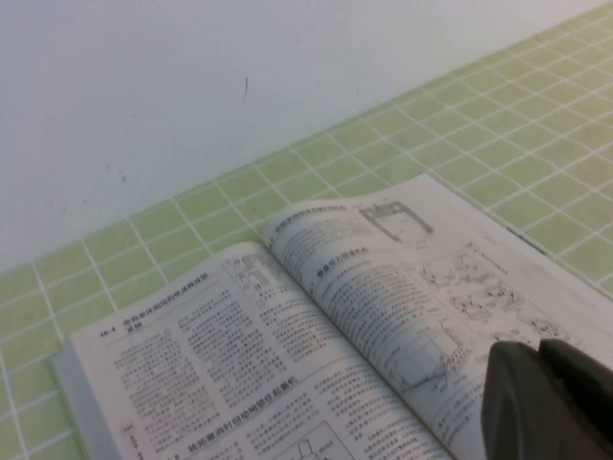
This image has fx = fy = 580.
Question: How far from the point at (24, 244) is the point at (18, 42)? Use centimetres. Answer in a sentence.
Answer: Measured point to point, the point at (18, 42) and the point at (24, 244) are 20.2 centimetres apart.

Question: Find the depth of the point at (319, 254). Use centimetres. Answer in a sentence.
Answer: The range from the camera to the point at (319, 254) is 50.2 centimetres.

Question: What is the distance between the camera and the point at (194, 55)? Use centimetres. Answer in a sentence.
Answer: From where the picture was taken, the point at (194, 55) is about 55.7 centimetres away.

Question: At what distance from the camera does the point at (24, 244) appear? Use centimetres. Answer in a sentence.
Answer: From the viewpoint of this photo, the point at (24, 244) is 57.2 centimetres away.

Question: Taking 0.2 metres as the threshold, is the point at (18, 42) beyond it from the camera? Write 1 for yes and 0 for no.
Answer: 1

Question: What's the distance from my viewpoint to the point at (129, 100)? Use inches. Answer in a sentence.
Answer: The distance from the camera to the point at (129, 100) is 21.5 inches.

